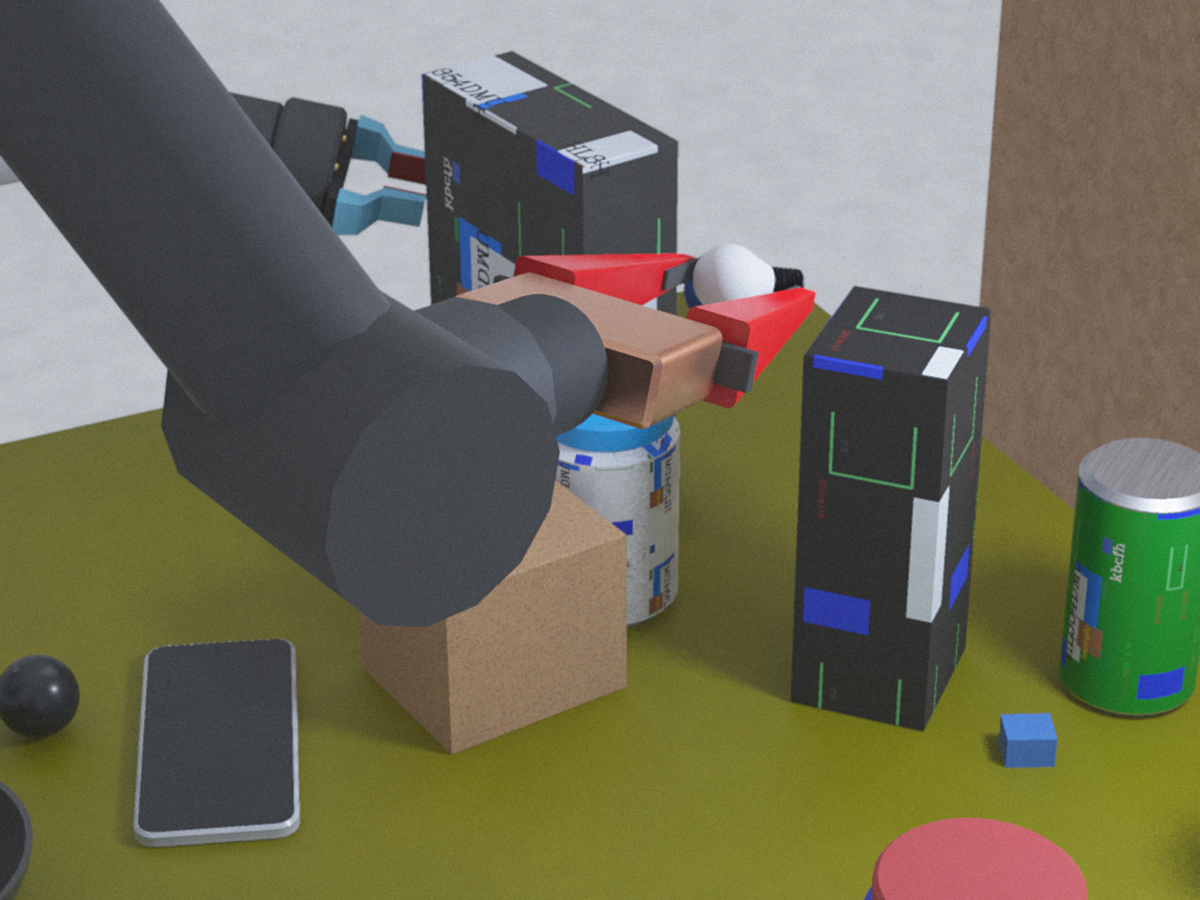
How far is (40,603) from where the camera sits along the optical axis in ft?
4.481

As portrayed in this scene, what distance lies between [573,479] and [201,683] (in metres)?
0.207

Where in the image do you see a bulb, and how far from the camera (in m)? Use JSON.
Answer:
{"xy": [739, 275], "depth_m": 1.044}

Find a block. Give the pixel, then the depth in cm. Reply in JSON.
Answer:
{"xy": [1027, 740], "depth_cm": 123.2}

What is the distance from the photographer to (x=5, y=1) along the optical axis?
72.7 centimetres

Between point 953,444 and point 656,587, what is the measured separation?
19.9 cm

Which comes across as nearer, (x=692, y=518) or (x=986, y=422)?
(x=692, y=518)

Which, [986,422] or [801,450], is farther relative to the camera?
[986,422]

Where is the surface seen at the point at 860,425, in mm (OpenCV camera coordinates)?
(118, -11, 1197)

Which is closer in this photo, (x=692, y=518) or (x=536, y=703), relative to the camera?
(x=536, y=703)

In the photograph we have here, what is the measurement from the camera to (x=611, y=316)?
0.919m

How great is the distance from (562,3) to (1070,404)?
2.654 m

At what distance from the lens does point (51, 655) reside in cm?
132.4

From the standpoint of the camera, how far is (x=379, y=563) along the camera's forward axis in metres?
0.750

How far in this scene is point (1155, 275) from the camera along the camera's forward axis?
5.300 feet

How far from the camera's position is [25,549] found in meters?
1.412

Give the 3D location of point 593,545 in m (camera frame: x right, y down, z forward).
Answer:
(-0.003, 0.045, 1.245)

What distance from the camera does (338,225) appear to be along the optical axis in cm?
149.2
